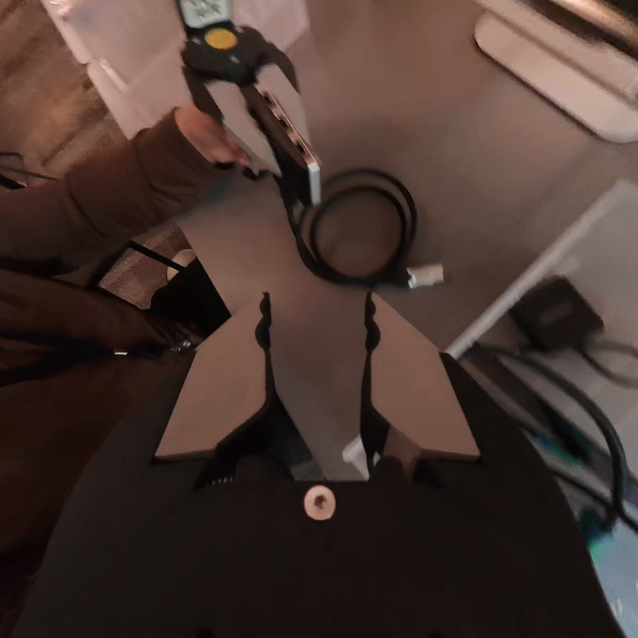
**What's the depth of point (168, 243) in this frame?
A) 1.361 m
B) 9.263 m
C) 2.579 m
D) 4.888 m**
A

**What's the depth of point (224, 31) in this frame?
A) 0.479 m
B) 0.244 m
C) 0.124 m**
B

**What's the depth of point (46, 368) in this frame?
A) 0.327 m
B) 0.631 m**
A

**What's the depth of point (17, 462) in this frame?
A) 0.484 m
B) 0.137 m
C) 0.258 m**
C

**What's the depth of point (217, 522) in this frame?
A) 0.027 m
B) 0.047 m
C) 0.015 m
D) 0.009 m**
B

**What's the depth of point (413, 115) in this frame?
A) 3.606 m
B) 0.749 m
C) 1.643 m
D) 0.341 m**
D

